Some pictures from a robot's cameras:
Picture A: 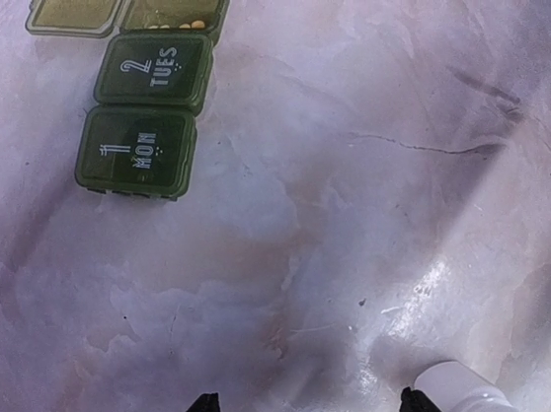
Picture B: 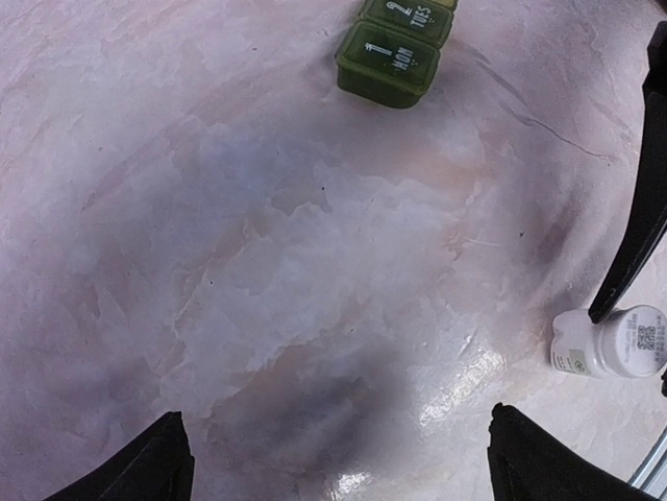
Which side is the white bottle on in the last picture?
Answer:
Right.
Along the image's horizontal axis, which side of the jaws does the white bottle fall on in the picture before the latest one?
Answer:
Right.
